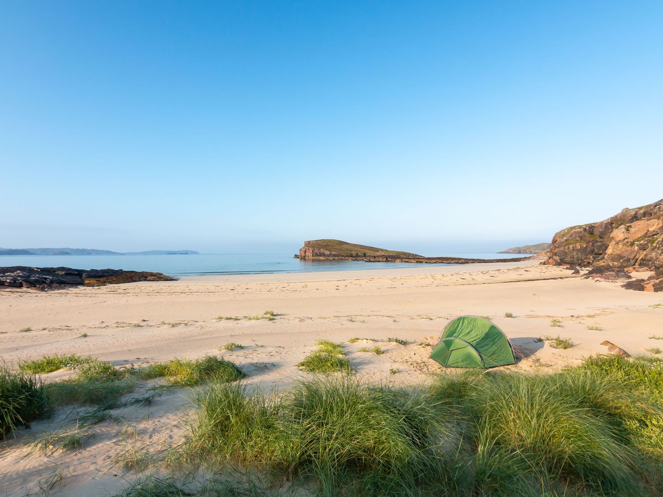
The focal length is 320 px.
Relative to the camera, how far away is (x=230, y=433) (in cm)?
417

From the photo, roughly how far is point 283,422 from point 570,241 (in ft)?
205

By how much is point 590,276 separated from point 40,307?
46.3 m

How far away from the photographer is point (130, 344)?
11826 mm

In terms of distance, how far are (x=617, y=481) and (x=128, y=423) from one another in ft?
21.3

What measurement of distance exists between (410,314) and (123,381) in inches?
561

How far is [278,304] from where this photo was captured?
21.4m

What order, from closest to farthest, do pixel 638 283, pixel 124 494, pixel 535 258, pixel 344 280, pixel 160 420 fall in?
pixel 124 494, pixel 160 420, pixel 638 283, pixel 344 280, pixel 535 258

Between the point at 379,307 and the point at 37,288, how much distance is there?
30.9 m

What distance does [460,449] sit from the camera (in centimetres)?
407

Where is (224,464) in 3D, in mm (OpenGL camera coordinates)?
(-1290, -2612, -3905)

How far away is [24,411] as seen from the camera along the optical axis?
4789 mm

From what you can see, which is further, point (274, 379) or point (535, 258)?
point (535, 258)

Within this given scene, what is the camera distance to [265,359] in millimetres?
9617

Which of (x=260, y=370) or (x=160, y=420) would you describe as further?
(x=260, y=370)

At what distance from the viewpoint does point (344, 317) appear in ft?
56.5

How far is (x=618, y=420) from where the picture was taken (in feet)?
14.9

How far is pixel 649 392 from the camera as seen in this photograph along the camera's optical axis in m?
5.01

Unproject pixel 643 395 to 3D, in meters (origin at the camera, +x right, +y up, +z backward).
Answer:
(4.89, -2.32, -4.93)

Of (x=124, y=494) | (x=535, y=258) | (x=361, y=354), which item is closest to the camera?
(x=124, y=494)

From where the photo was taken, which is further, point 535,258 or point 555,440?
point 535,258

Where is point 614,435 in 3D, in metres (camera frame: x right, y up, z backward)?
(3.78, -2.51, -4.21)

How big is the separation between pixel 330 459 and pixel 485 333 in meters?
7.57
